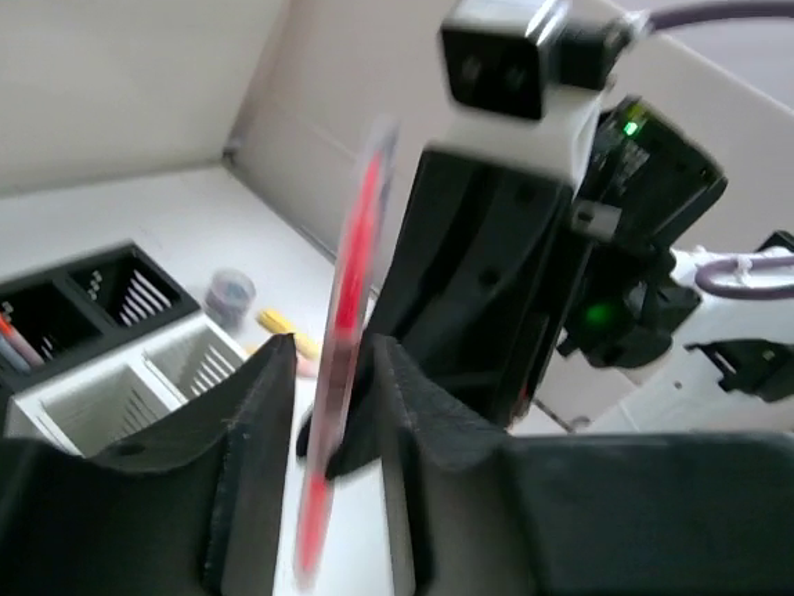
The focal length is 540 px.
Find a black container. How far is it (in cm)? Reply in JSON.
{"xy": [47, 320], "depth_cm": 49.2}
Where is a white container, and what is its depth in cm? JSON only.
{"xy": [118, 396], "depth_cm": 45.9}
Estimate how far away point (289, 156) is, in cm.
103.7
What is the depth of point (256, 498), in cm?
9.1
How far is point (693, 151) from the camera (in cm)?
22.7
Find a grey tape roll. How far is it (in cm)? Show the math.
Location: (230, 293)
Edges: (206, 290), (249, 308)
Apparent size = sqrt((249 - 206)**2 + (308 - 290)**2) = 47 px
Actual size ~ 5.9 cm
Distance = focal length * actual size / apparent size = 540 * 5.9 / 47 = 67.8 cm
